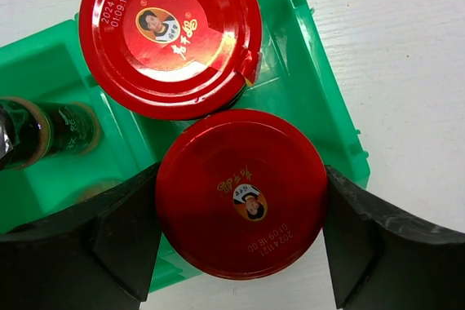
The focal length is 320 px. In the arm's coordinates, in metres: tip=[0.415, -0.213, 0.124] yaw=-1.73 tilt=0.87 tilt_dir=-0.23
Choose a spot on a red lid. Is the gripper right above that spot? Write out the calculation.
Red lid: at (245, 218)
Going straight down, the gripper lands at: (243, 171)
Offset right in the image ≈ -0.001 m
Offset up in the image ≈ -0.013 m
Image right, in the arm's axes = (cos(yaw), sin(yaw)) = (cos(-1.73), sin(-1.73)) = (-0.159, -0.987)
Image up, in the arm's axes = (-sin(yaw), cos(yaw)) = (0.987, -0.159)
Move = offset right · image right + offset up · image up = -0.001 · (-0.159, -0.987) + (-0.013) · (0.987, -0.159) = (-0.013, 0.003) m
New position = tip + move = (0.415, -0.213) + (-0.013, 0.003) = (0.402, -0.210) m
Distance to move = √((-0.013)² + 0.003²) = 0.013 m
Lined up (within 0.02 m)? 0.013 < 0.02, so yes
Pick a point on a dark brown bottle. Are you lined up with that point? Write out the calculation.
Dark brown bottle: at (45, 131)
Going straight down, the gripper lands at: (243, 171)
Offset right in the image ≈ -0.108 m
Offset up in the image ≈ 0.019 m
Image right, in the arm's axes = (cos(yaw), sin(yaw)) = (cos(-1.73), sin(-1.73)) = (-0.159, -0.987)
Image up, in the arm's axes = (-sin(yaw), cos(yaw)) = (0.987, -0.159)
Move = offset right · image right + offset up · image up = -0.108 · (-0.159, -0.987) + 0.019 · (0.987, -0.159) = (0.036, 0.104) m
New position = tip + move = (0.415, -0.213) + (0.036, 0.104) = (0.451, -0.109) m
Distance to move = √(0.036² + 0.104²) = 0.110 m
Lined up (within 0.02 m)? 0.110 ≥ 0.02, so no
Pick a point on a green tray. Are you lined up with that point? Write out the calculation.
Green tray: at (305, 91)
Going straight down, the gripper lands at: (243, 171)
Offset right in the image ≈ 0.044 m
Offset up in the image ≈ 0.044 m
Image right, in the arm's axes = (cos(yaw), sin(yaw)) = (cos(-1.73), sin(-1.73)) = (-0.159, -0.987)
Image up, in the arm's axes = (-sin(yaw), cos(yaw)) = (0.987, -0.159)
Move = offset right · image right + offset up · image up = 0.044 · (-0.159, -0.987) + 0.044 · (0.987, -0.159) = (0.036, -0.050) m
New position = tip + move = (0.415, -0.213) + (0.036, -0.050) = (0.451, -0.263) m
Distance to move = √(0.036² + (-0.050)²) = 0.062 m
Lined up (within 0.02 m)? 0.062 ≥ 0.02, so no
